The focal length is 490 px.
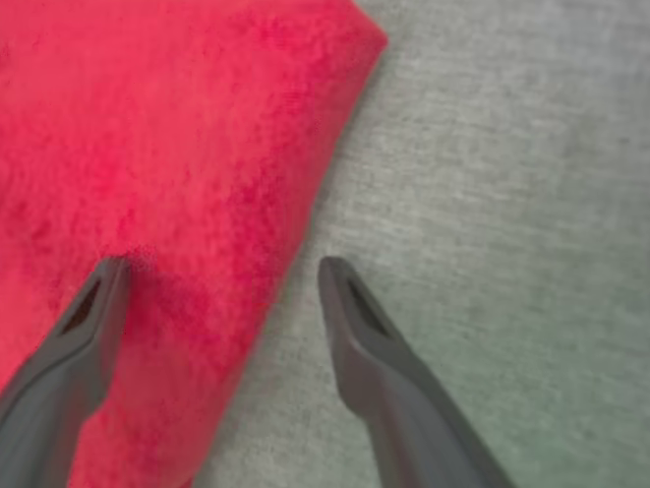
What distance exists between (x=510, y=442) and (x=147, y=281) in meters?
0.087

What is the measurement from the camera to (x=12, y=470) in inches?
2.18

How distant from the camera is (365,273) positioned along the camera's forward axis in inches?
4.47

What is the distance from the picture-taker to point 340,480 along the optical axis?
117 millimetres

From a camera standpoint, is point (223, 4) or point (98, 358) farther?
point (223, 4)

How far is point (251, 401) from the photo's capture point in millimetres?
121

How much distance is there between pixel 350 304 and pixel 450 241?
1.15 inches

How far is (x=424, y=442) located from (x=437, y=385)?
0.011 meters

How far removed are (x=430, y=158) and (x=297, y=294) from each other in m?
0.042

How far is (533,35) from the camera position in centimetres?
10.7

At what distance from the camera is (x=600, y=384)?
0.105m

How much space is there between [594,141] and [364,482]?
87mm

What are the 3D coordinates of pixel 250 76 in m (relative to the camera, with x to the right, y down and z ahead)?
(-0.015, -0.035, 0.099)

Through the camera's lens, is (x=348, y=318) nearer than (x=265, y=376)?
Yes

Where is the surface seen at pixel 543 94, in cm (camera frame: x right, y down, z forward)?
(4.3, -3.0, 10.7)

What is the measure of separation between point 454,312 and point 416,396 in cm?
3.7

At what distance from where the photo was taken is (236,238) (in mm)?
104

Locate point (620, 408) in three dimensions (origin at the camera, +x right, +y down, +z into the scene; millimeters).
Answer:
(56, 32, 105)

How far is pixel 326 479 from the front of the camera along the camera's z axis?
11.8 centimetres

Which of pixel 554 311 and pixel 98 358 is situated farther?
pixel 554 311

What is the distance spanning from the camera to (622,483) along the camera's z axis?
4.15 inches
